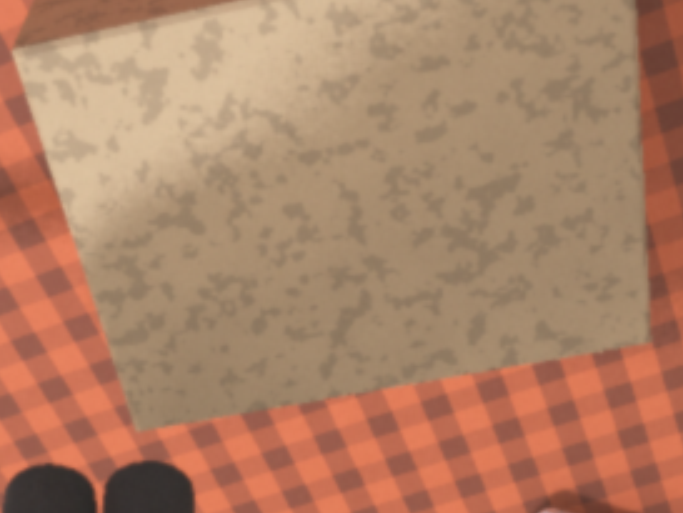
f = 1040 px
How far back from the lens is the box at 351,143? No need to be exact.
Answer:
about 122 millimeters
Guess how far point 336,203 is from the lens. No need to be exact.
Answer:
about 126 millimeters
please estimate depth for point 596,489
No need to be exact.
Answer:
about 202 millimeters
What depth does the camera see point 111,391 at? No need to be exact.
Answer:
about 179 millimeters
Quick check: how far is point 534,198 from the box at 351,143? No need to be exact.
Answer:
about 23 millimeters
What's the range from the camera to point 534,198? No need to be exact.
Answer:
about 129 millimeters
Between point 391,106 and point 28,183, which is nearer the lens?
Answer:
point 391,106
